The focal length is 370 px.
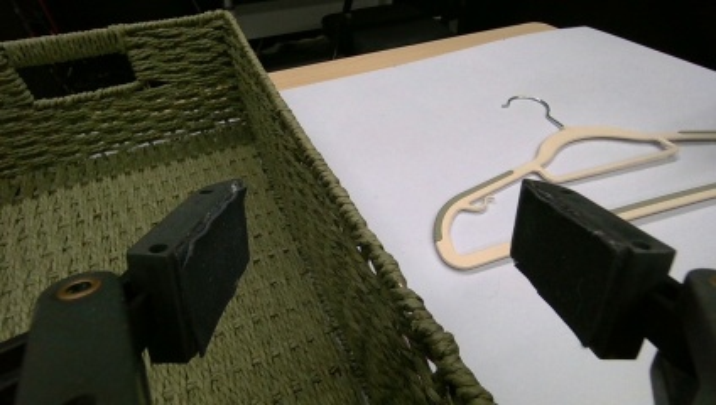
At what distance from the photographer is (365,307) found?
155 millimetres

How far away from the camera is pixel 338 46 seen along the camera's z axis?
1203 mm

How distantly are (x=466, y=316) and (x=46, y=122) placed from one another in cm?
38.4

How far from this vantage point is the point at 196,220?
0.080 m

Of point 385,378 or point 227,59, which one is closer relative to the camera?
point 385,378

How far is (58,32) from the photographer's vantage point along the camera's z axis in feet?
5.187

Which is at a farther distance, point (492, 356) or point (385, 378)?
point (492, 356)

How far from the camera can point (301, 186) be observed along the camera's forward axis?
8.14 inches

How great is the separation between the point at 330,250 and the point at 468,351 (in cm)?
11.6

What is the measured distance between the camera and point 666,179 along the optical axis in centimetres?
35.0

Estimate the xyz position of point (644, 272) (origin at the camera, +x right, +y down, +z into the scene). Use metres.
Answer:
(0.055, 0.013, 0.070)

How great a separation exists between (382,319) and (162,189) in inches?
10.41

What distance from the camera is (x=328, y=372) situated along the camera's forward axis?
210 mm

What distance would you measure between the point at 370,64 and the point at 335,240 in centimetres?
46.4

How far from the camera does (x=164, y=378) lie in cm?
20.8

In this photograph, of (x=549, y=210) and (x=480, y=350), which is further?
(x=480, y=350)

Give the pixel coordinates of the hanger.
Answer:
(591, 132)

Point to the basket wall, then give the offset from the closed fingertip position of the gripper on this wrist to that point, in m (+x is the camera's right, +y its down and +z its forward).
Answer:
(279, 118), offset (-0.055, -0.050, 0.097)

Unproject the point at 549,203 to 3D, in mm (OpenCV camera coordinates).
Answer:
(47, 0, 90)
